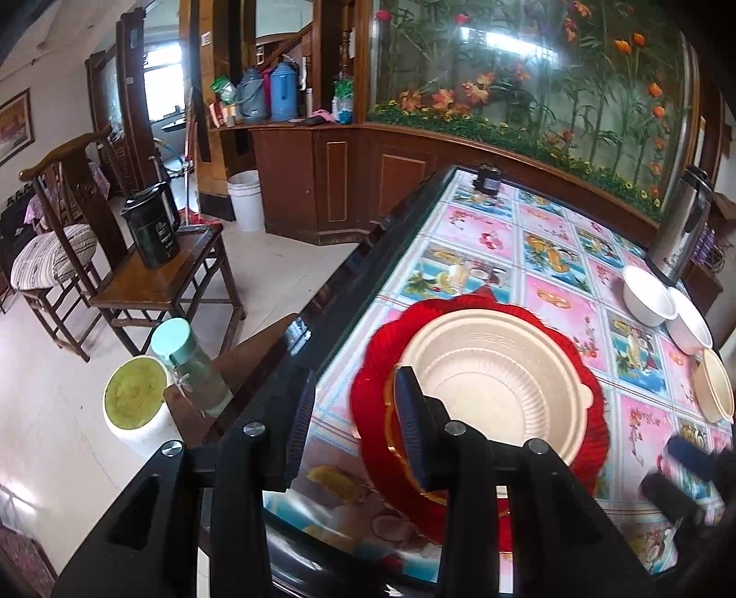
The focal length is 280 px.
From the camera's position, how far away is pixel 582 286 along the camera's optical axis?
327 mm

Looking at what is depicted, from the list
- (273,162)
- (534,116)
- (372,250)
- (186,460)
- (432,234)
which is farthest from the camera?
(273,162)

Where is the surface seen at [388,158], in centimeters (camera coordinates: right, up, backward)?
(18.0, 73.6, -132.5)

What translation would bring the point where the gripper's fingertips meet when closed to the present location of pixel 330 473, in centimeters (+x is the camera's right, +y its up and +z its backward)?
(-1.6, -8.1, -3.5)

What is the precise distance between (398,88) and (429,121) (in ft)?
0.80

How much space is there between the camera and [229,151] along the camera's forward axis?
1668 mm

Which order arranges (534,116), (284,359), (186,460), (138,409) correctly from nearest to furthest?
(186,460)
(284,359)
(138,409)
(534,116)

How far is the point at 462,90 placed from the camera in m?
0.97

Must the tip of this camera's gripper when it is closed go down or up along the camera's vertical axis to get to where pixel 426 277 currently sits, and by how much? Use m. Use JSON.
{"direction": "up", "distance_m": 0.063}

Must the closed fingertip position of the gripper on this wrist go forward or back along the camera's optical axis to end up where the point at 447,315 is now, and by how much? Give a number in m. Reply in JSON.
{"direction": "forward", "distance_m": 0.073}

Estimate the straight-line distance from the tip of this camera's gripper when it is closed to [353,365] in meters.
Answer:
0.10

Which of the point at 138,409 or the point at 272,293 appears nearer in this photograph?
the point at 138,409

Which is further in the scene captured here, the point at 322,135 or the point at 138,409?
the point at 322,135

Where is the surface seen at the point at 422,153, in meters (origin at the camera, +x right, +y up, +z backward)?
(0.336, 0.724, -1.231)

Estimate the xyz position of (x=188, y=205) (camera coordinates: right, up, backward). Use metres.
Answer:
(-1.255, 0.730, -1.807)

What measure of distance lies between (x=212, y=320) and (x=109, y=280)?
1.814ft

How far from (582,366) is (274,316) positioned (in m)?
1.24

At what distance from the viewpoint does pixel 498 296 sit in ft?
1.00

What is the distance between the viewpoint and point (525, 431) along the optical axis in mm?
169

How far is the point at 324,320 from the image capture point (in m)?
0.27

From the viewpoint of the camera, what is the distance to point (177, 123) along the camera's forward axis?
287.9 centimetres

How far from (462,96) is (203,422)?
1519 mm

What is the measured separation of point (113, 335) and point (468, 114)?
2143 millimetres

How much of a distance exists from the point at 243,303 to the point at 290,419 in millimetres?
1357

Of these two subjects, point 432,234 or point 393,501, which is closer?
point 393,501

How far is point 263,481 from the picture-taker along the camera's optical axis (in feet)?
0.20

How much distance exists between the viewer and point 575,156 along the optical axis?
0.92 m
